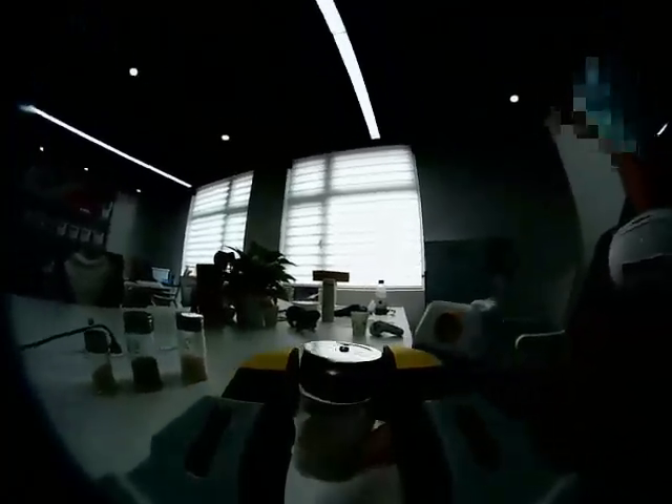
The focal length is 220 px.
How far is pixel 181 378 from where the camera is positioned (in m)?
0.263

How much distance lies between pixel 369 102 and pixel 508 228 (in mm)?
1867

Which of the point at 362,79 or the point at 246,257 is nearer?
the point at 246,257

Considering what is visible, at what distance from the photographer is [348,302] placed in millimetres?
2354

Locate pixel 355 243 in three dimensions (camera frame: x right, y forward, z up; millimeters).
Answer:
(138, 2491, 90)

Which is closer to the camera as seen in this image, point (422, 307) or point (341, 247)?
point (422, 307)

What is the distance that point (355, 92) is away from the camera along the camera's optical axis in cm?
158.8

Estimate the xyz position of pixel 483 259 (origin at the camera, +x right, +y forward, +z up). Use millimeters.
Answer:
(1326, 1785, -83)

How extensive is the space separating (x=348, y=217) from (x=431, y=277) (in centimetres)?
118.7

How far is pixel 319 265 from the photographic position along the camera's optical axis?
101.24 inches

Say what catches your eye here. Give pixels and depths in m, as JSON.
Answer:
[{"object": "plant", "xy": [253, 284], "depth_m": 0.886}]

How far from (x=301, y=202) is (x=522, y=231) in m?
2.672

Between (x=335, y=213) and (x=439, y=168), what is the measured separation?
135.0 centimetres

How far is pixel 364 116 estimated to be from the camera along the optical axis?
186.6cm

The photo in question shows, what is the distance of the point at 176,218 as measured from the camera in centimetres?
356.9

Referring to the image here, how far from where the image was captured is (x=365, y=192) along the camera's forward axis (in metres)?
2.552

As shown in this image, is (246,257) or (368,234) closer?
(246,257)

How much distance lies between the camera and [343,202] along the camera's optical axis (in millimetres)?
2616
